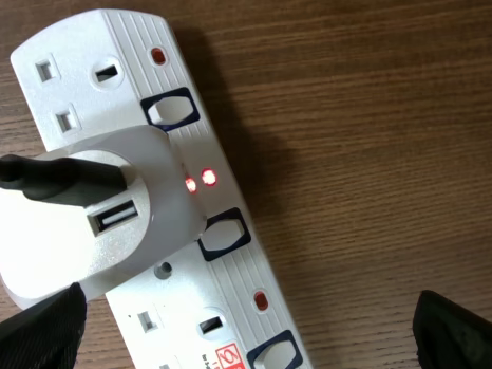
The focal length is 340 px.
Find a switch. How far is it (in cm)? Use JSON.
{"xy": [170, 111], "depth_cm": 13.8}
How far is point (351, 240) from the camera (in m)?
0.158
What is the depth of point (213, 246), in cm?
13.6
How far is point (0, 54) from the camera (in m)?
0.165
